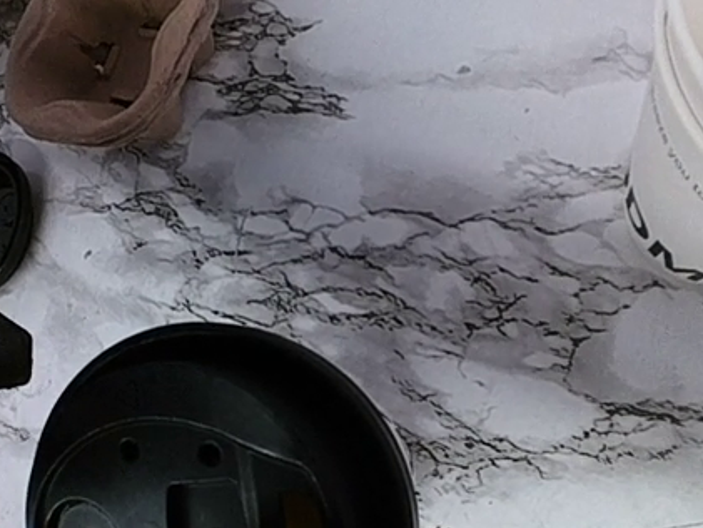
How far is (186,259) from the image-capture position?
0.25 meters

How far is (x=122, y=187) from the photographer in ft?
0.89

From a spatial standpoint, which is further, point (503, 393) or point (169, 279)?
point (169, 279)

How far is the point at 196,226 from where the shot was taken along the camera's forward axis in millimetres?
256

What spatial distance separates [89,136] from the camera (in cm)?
21.7

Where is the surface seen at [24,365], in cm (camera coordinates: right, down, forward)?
(-7.9, 2.4, 12.2)

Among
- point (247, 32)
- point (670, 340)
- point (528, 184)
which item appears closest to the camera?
point (670, 340)

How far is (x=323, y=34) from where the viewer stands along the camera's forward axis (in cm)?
26.5

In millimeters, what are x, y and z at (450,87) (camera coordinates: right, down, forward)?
(44, -77, 242)

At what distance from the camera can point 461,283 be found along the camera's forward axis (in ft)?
0.73

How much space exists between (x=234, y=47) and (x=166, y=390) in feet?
0.72

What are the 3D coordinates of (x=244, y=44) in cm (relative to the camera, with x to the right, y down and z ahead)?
(-5.3, -11.2, 27.5)

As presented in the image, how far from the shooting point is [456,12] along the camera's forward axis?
25.1 cm

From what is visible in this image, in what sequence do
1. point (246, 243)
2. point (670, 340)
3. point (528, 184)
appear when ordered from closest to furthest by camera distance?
point (670, 340), point (528, 184), point (246, 243)

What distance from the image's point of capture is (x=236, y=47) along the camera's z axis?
0.28 metres

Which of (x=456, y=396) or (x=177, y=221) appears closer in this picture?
(x=456, y=396)

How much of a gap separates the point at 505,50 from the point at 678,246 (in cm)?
12.3

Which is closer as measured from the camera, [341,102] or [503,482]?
[503,482]

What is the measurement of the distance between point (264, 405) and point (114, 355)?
0.124 feet

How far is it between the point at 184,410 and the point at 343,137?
171mm

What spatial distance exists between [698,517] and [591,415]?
0.06 m

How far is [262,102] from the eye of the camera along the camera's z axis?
0.862 ft

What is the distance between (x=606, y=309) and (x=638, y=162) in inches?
2.49
